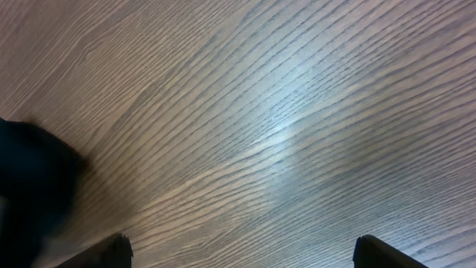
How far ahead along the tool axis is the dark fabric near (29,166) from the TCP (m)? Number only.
0.239
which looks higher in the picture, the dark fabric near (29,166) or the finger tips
the dark fabric near (29,166)
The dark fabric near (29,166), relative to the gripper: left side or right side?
left
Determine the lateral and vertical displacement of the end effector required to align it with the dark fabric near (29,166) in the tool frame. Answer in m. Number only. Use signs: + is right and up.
[-0.281, -0.096]
